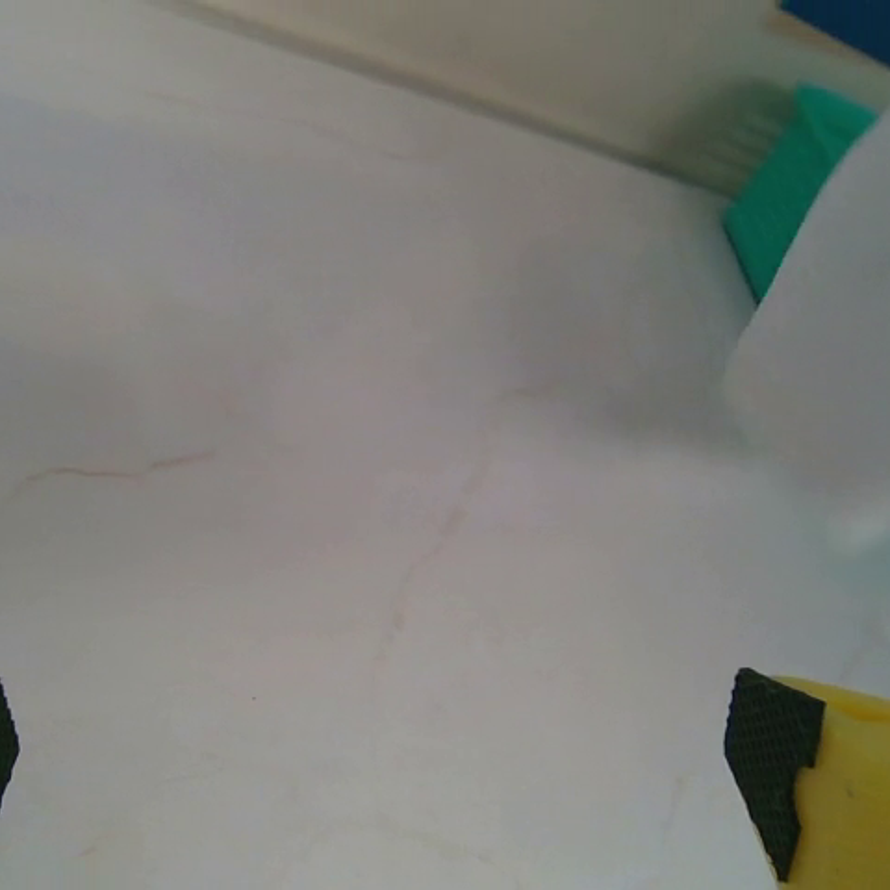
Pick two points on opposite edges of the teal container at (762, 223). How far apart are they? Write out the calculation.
Physical span ≈ 14.2 cm
Edges: (740, 257), (841, 97)
Span in the image = √((841 - 740)² + (257 - 97)²) = 189 px
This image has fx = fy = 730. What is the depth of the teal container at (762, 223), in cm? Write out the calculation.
Depth = focal length × physical span / span in the image = 730 × 14.2 / 189 = 54.8 cm
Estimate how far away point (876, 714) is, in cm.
7.7
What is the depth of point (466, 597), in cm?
33.3
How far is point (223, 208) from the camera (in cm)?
37.0
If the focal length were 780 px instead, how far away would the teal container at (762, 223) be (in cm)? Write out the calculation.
Depth = focal length × physical span / span in the image = 780 × 14.2 / 189 = 58.6 cm
